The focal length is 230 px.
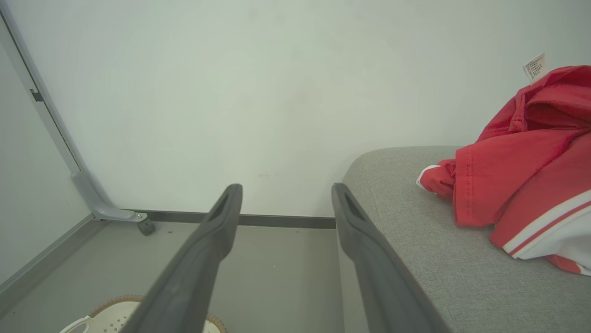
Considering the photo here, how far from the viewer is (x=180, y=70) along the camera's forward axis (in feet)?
1.885

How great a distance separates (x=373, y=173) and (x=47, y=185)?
3.199 feet

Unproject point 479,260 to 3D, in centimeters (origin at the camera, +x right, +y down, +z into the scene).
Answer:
(20.7, 8.5, 24.8)

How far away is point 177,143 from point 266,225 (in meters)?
0.406

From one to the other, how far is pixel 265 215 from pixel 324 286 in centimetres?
31.5

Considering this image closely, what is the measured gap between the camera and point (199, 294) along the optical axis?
0.224ft

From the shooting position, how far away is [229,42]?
0.525 m

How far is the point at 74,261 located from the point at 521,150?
1.155m

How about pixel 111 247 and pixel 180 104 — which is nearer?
pixel 180 104

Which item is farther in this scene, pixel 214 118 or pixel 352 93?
pixel 214 118

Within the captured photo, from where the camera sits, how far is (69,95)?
651 millimetres

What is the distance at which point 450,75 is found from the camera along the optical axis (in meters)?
0.499

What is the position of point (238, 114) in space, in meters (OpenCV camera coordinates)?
(-0.155, -0.192, 0.618)

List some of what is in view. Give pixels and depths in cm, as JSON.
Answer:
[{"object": "clothing", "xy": [526, 153], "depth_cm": 24.0}]

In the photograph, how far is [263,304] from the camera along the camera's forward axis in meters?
0.591

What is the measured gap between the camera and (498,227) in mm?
252

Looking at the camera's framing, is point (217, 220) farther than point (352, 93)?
No

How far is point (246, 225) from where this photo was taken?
841 millimetres
